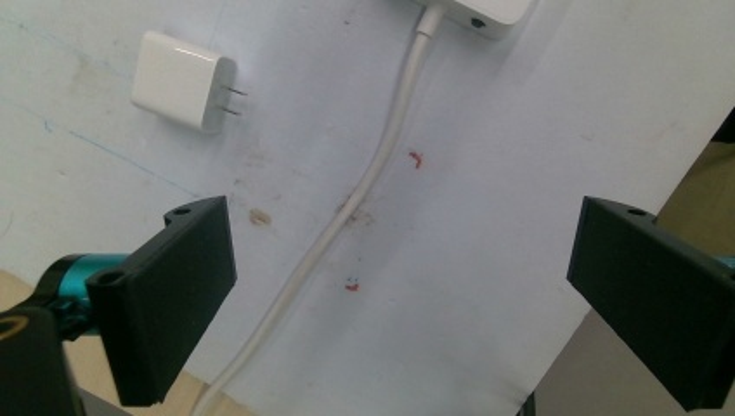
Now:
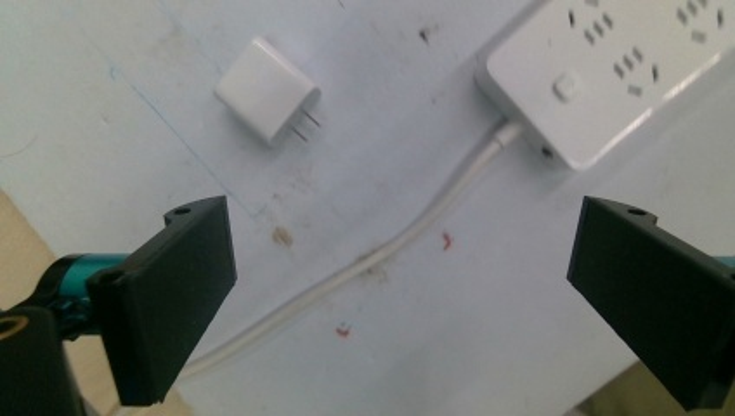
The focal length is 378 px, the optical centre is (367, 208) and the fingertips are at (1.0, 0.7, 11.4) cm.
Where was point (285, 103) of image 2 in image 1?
[201, 86]
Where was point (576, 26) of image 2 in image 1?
out of view
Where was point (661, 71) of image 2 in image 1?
out of view
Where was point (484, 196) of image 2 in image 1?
[435, 98]
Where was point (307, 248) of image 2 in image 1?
[286, 219]
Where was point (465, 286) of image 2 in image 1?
[452, 197]
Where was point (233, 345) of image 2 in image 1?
[256, 336]
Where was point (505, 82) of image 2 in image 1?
out of view
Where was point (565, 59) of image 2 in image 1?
out of view
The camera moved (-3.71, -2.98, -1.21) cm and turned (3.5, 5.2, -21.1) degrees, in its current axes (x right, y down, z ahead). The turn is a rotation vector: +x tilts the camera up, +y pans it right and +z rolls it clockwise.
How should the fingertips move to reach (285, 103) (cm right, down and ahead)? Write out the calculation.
Same point in image 1: (201, 86)
Lens distortion: small
Without the rotation = (201, 86) rotated by (-3.5, -5.2, 21.1) degrees = (216, 48)
Shift in x = 216 − 285 = -69 px
Pixels from centre = 216 − 367 = -151 px
Depth = (focal length × move right − pixels from centre × move ahead) ÷ shift = (378 × (-3.71) − (-151) × (-1.21)) ÷ (-69) = (-1402.38 − 182.71) ÷ (-69) = -1585.09 ÷ (-69) = 23.0 cm
Right of the camera = (x − centre x) × depth ÷ focal length = (285 − 367) × 23.0 ÷ 378 = -5.0 cm
Down from the camera = (y − centre y) × depth ÷ focal length = (103 − 208) × 23.0 ÷ 378 = -6.4 cm
From the fingertips = (right, down, depth) − fingertips = (-5.0, -6.4, 23.0) − (1.0, 0.7, 11.4) = (-6.0, -7.1, 11.6) cm
Would the fingertips close on that exact spot? no
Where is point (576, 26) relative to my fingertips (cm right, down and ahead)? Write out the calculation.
Same point in image 1: out of view, so can't triangulate
Estimated depth ≈ 20.8 cm
Right of the camera = (x − centre x) × depth ÷ focal length = (576 − 367) × 20.8 ÷ 378 = 11.5 cm
Down from the camera = (y − centre y) × depth ÷ focal length = (26 − 208) × 20.8 ÷ 378 = -10.0 cm
From the fingertips = (right, down, depth) − fingertips = (11.5, -10.0, 20.8) − (1.0, 0.7, 11.4) = (10.5, -10.7, 9.4) cm
Would the fingertips close on that exact spot? no
